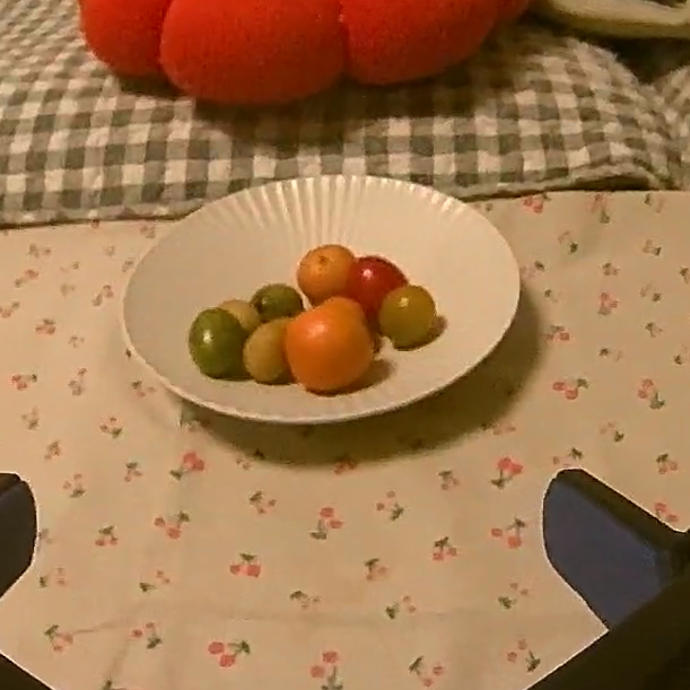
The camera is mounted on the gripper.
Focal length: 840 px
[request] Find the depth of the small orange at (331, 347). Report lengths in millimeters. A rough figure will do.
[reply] 387 mm
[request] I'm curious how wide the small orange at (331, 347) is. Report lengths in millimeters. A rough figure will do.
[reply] 41 mm
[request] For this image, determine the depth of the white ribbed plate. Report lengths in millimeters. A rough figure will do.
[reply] 508 mm
